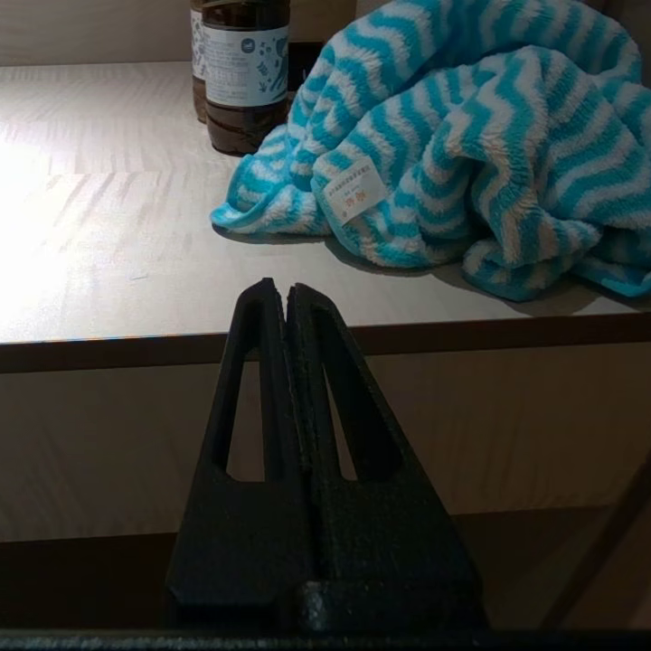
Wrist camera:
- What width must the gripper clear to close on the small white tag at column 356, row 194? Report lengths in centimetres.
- 3.0 centimetres
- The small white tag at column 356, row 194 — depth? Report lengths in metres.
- 0.310 metres
